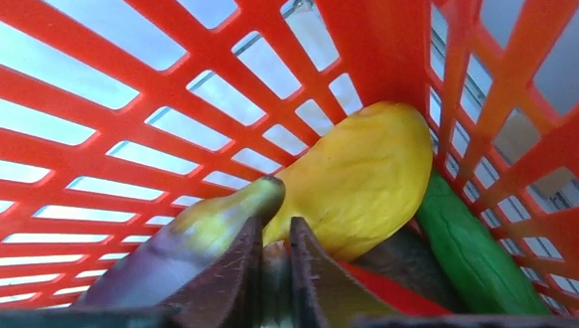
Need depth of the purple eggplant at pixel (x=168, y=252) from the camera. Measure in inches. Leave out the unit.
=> 6.5
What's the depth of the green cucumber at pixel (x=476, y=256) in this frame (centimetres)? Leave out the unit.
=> 19.1
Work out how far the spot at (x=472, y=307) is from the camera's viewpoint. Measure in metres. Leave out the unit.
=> 0.191
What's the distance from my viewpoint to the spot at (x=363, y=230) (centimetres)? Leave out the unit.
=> 16.1
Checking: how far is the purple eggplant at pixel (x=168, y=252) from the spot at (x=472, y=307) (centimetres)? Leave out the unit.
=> 13.4
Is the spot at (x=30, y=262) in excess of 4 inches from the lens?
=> yes
